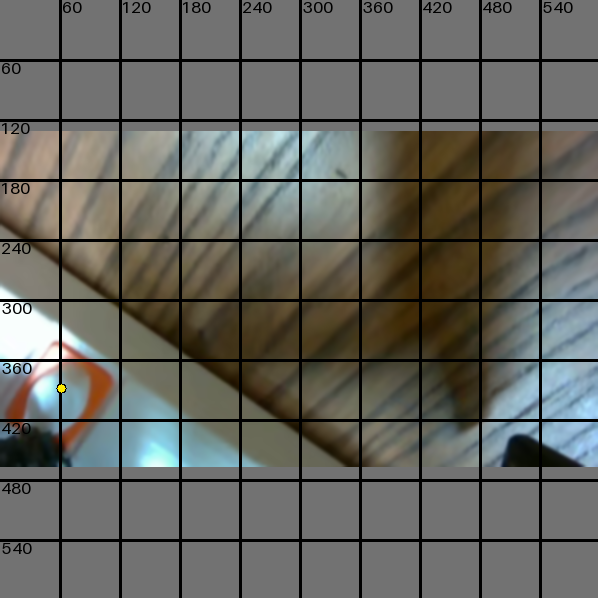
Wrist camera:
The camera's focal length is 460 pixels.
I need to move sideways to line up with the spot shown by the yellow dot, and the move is 1.8 in left.
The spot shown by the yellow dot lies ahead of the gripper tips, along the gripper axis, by 0.2 in.
